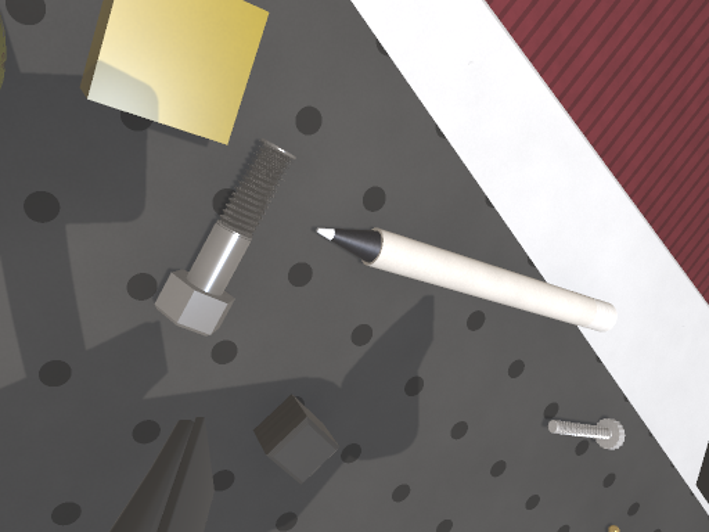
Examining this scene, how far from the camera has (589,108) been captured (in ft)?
4.614

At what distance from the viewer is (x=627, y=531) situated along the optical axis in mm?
352

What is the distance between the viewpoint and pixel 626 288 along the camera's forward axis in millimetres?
286

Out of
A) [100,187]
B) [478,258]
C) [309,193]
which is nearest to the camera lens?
[100,187]

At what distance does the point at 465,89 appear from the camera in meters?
0.217

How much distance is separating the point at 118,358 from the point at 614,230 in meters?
0.204

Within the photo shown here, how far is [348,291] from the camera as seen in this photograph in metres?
0.223

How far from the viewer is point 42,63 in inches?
6.34

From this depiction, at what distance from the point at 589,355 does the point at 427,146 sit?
0.450ft

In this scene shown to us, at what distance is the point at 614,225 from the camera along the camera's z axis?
270 mm

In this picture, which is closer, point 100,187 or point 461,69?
point 100,187

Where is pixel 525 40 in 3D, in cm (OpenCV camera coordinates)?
(34.7, -45.7, 127.9)

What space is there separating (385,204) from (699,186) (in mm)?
1698

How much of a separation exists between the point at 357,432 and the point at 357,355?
3.4 centimetres

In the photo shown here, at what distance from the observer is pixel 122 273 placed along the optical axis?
187mm

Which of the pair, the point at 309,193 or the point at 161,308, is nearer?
the point at 161,308

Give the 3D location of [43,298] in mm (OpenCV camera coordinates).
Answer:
(-89, 9, 180)
